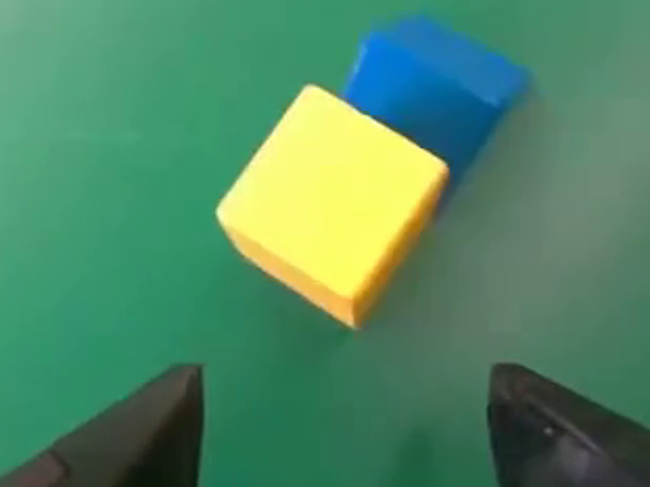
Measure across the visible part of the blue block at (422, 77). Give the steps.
Actual span ≈ 3.4 cm
Edges: (366, 36), (493, 129)
Apparent span = √((493 − 366)² + (129 − 36)²) = 157 px
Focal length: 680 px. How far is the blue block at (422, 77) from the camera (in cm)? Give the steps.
Distance from the camera = focal length × actual span ÷ apparent span = 680 × 3.4 ÷ 157 = 14.7 cm
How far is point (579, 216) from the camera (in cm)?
14.7
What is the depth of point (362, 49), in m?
0.148
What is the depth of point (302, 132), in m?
0.121
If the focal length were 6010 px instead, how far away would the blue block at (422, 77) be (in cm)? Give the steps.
Distance from the camera = focal length × actual span ÷ apparent span = 6010 × 3.4 ÷ 157 = 130.2 cm
